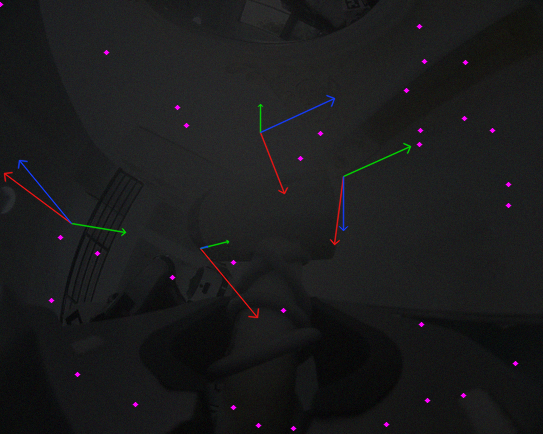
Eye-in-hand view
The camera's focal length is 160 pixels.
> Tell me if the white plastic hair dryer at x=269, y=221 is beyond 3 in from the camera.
yep
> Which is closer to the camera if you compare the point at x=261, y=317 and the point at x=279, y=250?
the point at x=261, y=317
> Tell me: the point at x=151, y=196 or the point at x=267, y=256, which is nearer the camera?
the point at x=267, y=256
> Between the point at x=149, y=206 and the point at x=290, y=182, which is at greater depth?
the point at x=149, y=206
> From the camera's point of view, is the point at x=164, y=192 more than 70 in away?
nope
